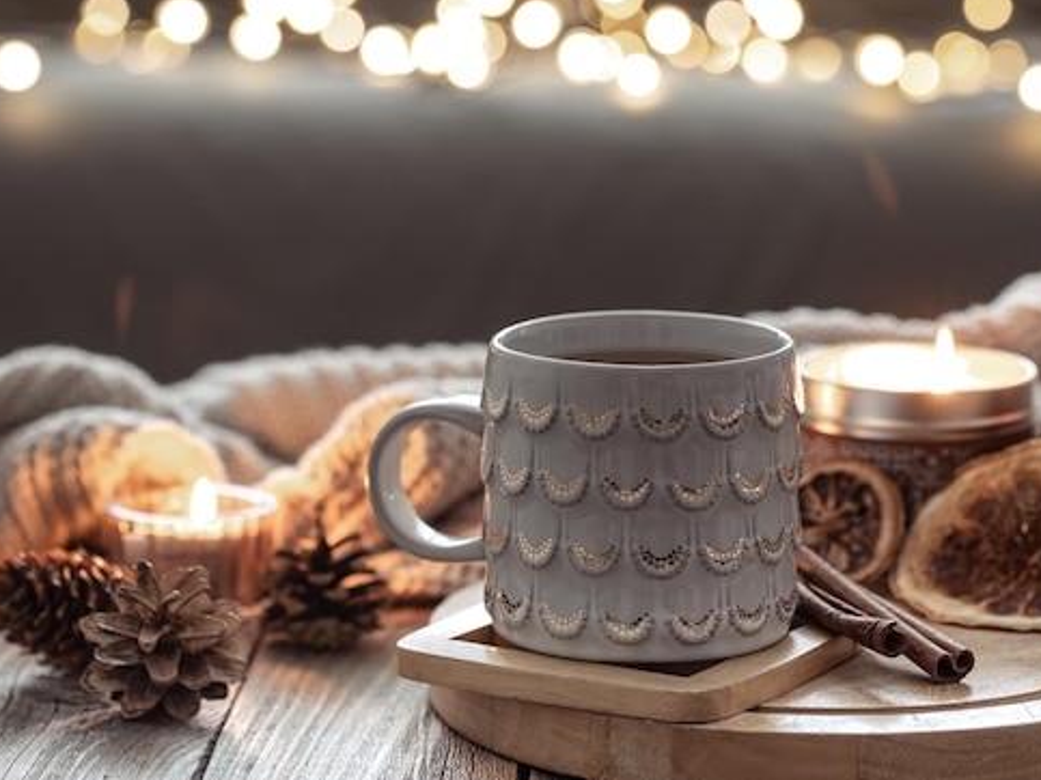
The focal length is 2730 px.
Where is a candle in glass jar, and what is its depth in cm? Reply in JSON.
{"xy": [914, 408], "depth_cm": 85.3}
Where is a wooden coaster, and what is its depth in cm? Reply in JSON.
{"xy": [613, 684], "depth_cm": 73.3}
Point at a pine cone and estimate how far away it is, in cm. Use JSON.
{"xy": [164, 643], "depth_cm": 78.9}
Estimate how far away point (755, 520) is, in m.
0.75
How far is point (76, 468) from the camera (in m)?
0.90
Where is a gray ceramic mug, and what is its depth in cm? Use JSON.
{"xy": [623, 483], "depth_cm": 74.1}
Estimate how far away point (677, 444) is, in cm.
73.9
